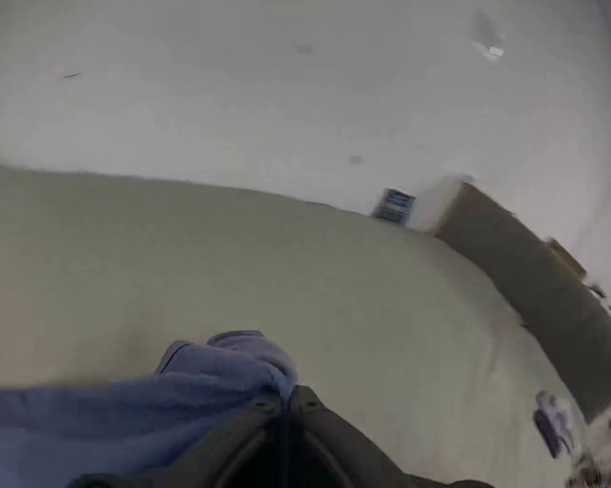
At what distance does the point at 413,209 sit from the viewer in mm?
1208

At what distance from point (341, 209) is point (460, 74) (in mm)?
775

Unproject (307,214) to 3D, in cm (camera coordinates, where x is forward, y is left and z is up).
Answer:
(83.2, -0.7, 9.3)

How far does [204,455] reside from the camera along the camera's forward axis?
5.5cm

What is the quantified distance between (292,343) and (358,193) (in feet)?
2.58

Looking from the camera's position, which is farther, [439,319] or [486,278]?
[486,278]

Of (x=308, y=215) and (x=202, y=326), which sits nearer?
(x=202, y=326)

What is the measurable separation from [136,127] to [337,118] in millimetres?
622

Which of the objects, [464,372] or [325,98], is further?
[325,98]

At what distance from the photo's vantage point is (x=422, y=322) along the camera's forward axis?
56.4 cm

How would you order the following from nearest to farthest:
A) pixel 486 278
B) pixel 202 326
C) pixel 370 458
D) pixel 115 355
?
1. pixel 370 458
2. pixel 115 355
3. pixel 202 326
4. pixel 486 278

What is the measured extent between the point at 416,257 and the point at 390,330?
0.46m

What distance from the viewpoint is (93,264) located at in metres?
0.34

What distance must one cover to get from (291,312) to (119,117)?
0.71m

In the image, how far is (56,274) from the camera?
29.1 cm

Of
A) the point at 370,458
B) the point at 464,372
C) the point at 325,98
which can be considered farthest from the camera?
the point at 325,98

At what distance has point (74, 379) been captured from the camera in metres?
0.20

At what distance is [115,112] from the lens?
22.66 inches

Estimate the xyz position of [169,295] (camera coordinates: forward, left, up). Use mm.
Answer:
(363, 205, -74)

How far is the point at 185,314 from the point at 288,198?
61.5 centimetres

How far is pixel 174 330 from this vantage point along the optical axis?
31.7cm

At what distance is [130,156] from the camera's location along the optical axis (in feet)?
2.17

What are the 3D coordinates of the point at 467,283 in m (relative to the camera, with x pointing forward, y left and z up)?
(0.877, -0.603, -0.129)
